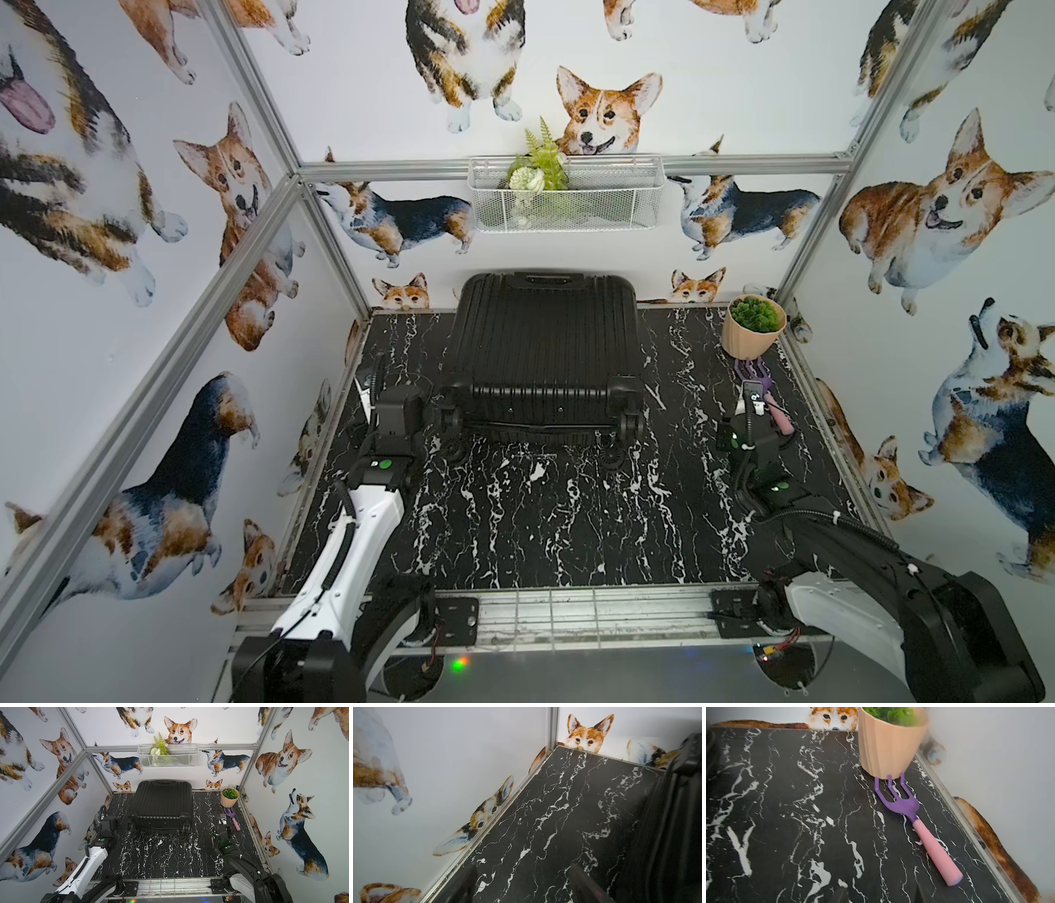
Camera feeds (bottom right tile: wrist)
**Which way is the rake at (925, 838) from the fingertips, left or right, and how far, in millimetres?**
66 millimetres to the right.

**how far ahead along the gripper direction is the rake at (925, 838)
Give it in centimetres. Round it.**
16 centimetres.

